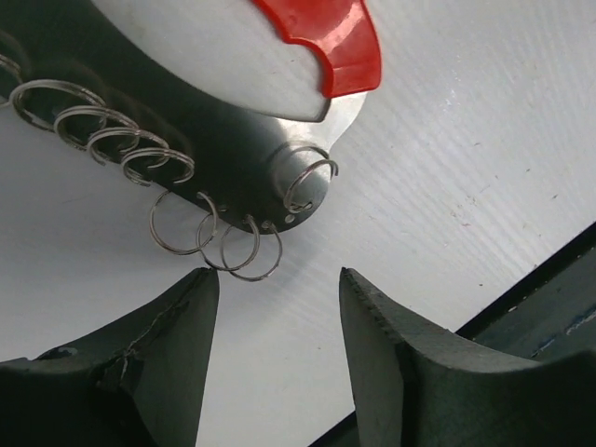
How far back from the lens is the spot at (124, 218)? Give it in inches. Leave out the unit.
5.5

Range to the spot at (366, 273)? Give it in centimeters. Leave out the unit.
19.2

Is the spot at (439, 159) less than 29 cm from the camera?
yes

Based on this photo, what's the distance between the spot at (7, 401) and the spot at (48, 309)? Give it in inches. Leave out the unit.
5.1

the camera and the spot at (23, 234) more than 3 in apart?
yes

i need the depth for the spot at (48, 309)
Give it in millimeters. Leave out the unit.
151

